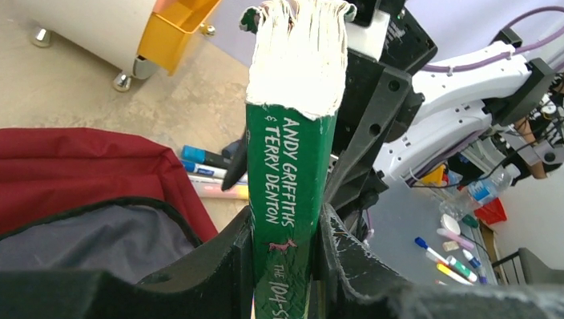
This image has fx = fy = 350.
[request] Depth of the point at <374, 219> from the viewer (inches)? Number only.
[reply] 29.1
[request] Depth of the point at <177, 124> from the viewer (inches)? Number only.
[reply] 23.7
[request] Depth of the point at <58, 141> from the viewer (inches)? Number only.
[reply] 15.8
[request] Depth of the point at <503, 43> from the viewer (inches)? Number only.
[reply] 17.4
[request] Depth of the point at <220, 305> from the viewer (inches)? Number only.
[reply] 2.9
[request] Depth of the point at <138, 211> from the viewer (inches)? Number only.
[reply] 15.8
